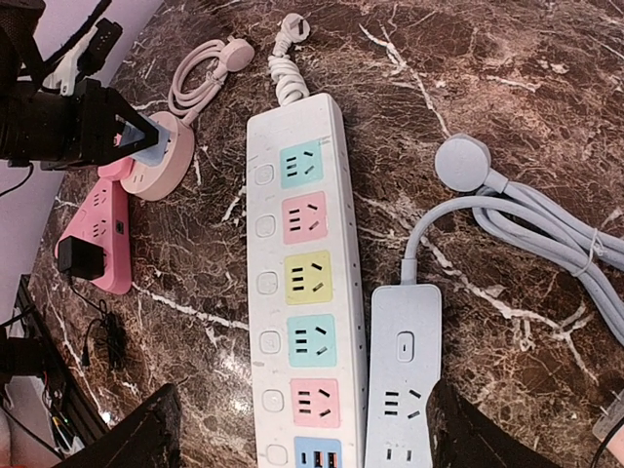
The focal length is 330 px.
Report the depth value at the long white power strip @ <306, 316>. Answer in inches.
About 8.4 inches
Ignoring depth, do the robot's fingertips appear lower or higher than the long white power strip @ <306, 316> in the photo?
Lower
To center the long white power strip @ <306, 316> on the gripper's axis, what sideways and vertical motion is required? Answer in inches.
Right by 0.1 inches, down by 2.1 inches
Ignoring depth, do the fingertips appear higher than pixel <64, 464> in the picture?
Yes
